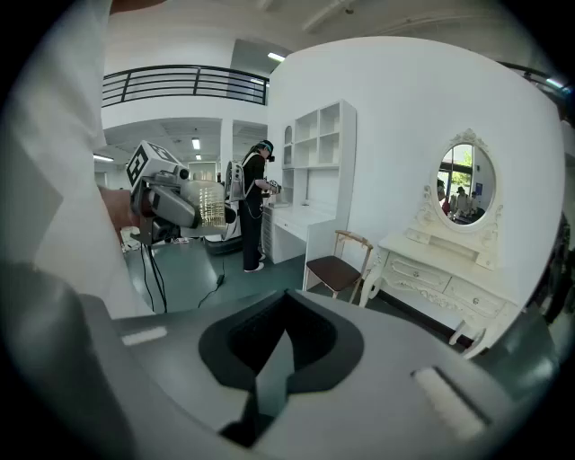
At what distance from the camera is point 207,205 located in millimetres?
156

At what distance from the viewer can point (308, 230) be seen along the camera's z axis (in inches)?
49.40

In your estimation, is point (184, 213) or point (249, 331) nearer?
point (249, 331)

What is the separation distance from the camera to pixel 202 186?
0.511 ft

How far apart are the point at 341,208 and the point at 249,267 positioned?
137.3 cm

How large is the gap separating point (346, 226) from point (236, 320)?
5.279 ft

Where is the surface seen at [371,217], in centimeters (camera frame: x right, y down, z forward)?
(86.5, -9.8, 127.8)

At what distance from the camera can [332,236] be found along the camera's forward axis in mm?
1435

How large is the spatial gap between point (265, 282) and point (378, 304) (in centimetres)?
132.4

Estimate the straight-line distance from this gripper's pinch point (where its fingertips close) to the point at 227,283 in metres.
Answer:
1.737

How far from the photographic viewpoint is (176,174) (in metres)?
0.159

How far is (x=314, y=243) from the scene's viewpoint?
1.330 metres

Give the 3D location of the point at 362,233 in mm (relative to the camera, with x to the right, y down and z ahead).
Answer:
(819, 64, 1384)

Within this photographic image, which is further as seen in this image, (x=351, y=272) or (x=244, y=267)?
(x=244, y=267)

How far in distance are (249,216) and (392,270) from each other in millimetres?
1489

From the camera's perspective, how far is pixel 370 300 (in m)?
1.236

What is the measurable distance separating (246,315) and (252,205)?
155.5cm

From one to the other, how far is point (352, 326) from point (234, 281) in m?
1.791

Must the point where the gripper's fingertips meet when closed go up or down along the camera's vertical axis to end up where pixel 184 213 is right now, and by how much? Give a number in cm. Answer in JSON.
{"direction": "up", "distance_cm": 6.9}

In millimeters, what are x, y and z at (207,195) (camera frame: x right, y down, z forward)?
(-105, -41, 158)

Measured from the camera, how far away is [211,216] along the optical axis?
15.7cm

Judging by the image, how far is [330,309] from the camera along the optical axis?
0.074 m

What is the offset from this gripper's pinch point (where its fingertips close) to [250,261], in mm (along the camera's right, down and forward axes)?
(-497, 407, 1627)

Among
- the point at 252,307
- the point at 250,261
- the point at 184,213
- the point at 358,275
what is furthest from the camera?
the point at 250,261

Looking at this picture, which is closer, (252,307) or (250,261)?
(252,307)

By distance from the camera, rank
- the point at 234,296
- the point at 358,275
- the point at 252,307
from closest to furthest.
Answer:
the point at 252,307 < the point at 358,275 < the point at 234,296

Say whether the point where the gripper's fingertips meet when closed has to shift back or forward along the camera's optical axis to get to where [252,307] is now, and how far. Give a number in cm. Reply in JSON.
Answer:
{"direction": "back", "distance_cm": 3.0}
